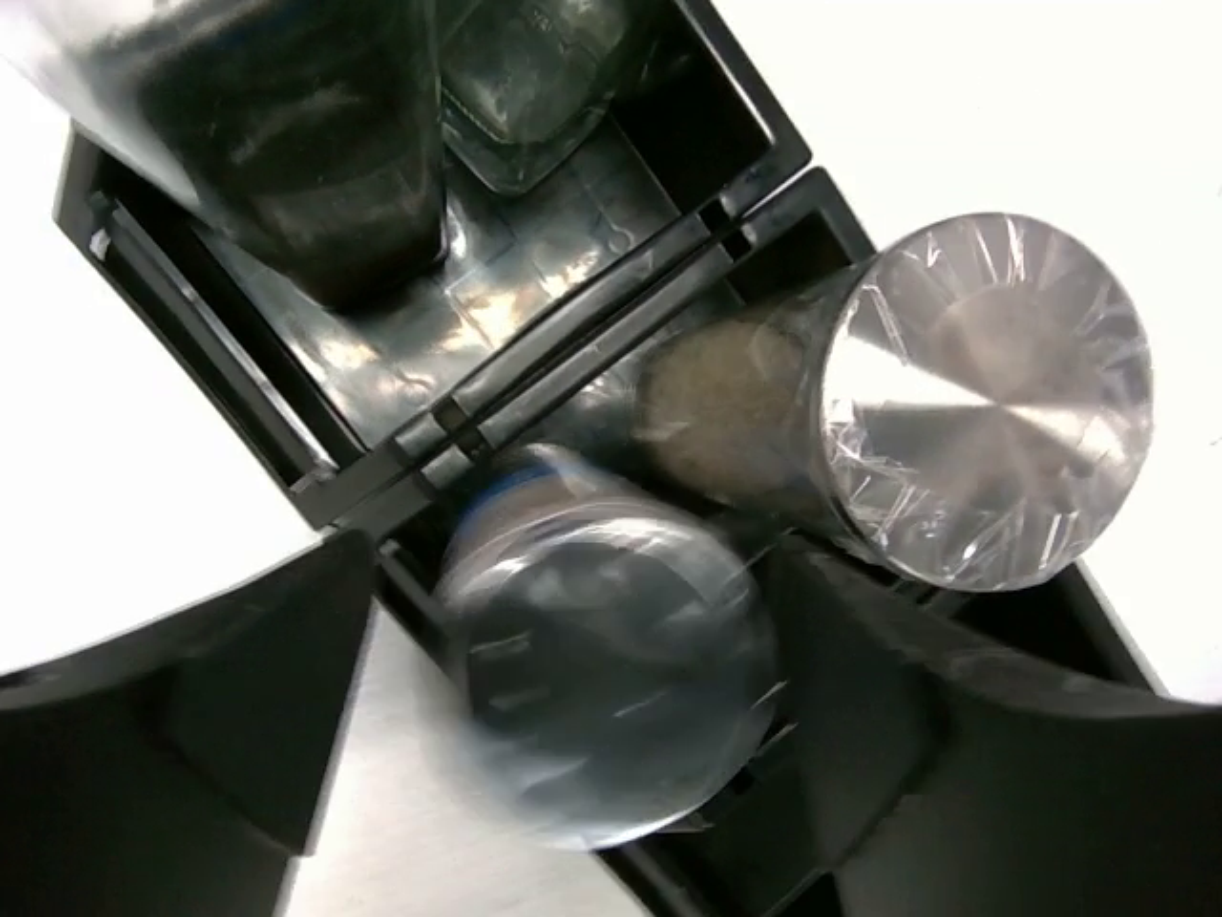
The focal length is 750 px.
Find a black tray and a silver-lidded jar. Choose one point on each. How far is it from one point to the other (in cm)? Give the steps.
Black tray: pixel (325, 392), depth ≈ 26.1 cm
Silver-lidded jar: pixel (940, 405), depth ≈ 13.0 cm
Offset in the image plane ≈ 15.5 cm
Depth offset = 26.1 - 13.0 = 13.1 cm
Total distance = sqrt(offset in the image plane^2 + depth offset^2) = sqrt(15.5^2 + 13.1^2) = 20.3 cm
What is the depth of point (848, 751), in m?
0.103
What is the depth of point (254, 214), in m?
0.144
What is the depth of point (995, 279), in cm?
13.1
